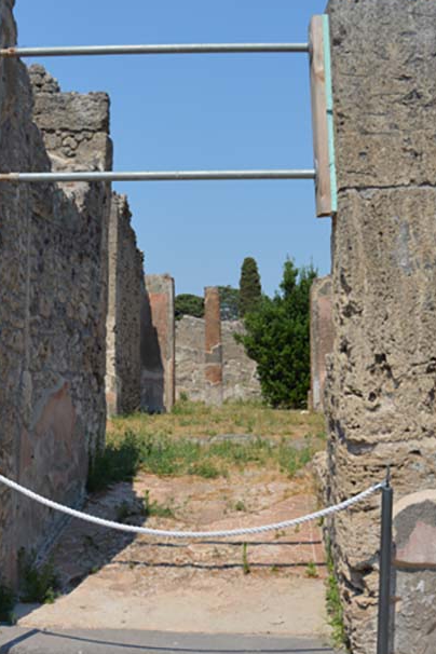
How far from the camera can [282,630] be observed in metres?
4.40

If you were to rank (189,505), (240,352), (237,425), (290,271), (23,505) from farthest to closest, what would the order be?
(240,352)
(290,271)
(237,425)
(189,505)
(23,505)

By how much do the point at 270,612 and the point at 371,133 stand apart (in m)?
2.48

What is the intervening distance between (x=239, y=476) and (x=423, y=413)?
3194 millimetres

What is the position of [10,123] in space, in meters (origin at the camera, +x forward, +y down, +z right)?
(4.89, -1.15, -1.17)

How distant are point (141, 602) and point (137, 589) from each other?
7.6 inches

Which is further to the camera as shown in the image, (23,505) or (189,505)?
(189,505)

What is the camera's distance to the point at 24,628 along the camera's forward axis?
14.3ft

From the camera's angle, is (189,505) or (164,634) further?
(189,505)

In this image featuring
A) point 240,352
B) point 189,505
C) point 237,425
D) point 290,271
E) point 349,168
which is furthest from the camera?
point 240,352

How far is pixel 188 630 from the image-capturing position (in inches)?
175

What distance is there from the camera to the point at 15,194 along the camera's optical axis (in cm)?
497

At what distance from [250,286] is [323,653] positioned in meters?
31.4

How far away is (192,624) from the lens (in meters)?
4.54

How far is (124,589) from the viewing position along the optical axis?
505cm

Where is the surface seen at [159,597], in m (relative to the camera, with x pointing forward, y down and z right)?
(4.96, 1.49, -0.33)

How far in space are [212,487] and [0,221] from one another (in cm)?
298

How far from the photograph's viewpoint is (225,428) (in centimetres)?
1055

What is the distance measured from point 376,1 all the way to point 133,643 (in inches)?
128

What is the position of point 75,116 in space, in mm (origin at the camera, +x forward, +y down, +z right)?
(8823, -2139, -1449)

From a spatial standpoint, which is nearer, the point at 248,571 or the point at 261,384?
the point at 248,571

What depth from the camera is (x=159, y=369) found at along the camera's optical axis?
16415mm

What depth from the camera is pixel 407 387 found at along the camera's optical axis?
407cm
